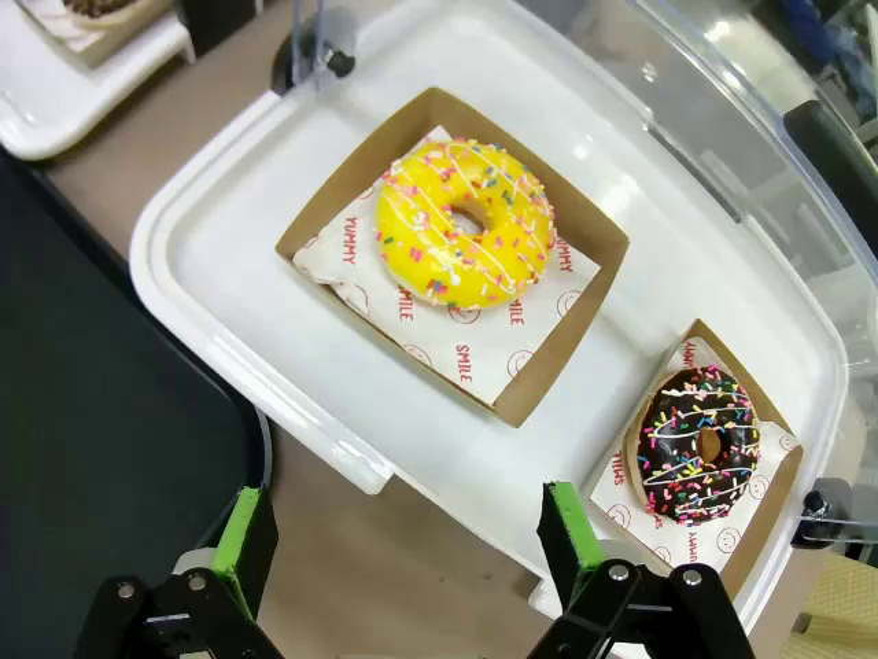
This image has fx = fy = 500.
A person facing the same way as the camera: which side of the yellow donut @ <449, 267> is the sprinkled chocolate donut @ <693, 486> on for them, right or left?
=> right
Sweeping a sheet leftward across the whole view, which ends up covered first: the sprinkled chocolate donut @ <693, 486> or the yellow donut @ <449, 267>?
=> the sprinkled chocolate donut
